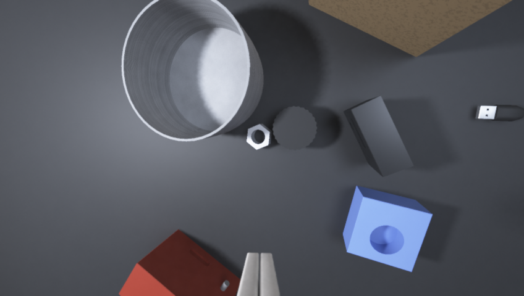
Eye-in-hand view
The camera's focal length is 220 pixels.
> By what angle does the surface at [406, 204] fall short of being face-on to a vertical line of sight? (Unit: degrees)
90°
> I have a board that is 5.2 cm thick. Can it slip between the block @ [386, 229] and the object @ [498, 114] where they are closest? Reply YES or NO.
YES
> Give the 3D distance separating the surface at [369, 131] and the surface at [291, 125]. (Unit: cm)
7.3 cm
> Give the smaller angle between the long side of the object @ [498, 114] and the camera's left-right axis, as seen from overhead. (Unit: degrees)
2°
